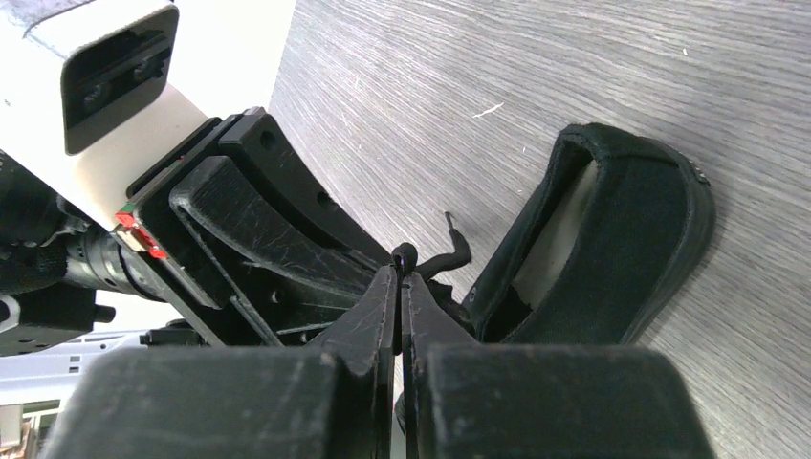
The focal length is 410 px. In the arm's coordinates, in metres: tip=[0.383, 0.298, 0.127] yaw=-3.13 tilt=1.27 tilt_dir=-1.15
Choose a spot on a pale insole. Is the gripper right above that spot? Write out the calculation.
Pale insole: at (538, 273)
Spot straight below the gripper: (494, 283)
Offset right in the image ≈ 0.018 m
Offset up in the image ≈ 0.004 m
Image right, in the arm's axes = (cos(yaw), sin(yaw)) = (cos(-3.13), sin(-3.13)) = (-1.000, -0.012)
Image up, in the arm's axes = (-sin(yaw), cos(yaw)) = (0.012, -1.000)
Move = offset right × image right + offset up × image up = 0.018 × (-1.000, -0.012) + 0.004 × (0.012, -1.000) = (-0.018, -0.004) m
Target = tip + move = (0.383, 0.298) + (-0.018, -0.004) = (0.365, 0.294) m
Distance to move = √((-0.018)² + (-0.004)²) = 0.018 m
Lined up (within 0.02 m)? 0.018 < 0.02, so yes
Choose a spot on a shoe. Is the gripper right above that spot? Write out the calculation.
Shoe: at (601, 251)
Spot straight below the gripper: (494, 283)
Offset right in the image ≈ 0.047 m
Offset up in the image ≈ 0.009 m
Image right, in the arm's axes = (cos(yaw), sin(yaw)) = (cos(-3.13), sin(-3.13)) = (-1.000, -0.012)
Image up, in the arm's axes = (-sin(yaw), cos(yaw)) = (0.012, -1.000)
Move = offset right × image right + offset up × image up = 0.047 × (-1.000, -0.012) + 0.009 × (0.012, -1.000) = (-0.047, -0.010) m
Target = tip + move = (0.383, 0.298) + (-0.047, -0.010) = (0.336, 0.288) m
Distance to move = √((-0.047)² + (-0.010)²) = 0.048 m
Lined up (within 0.02 m)? 0.048 ≥ 0.02, so no
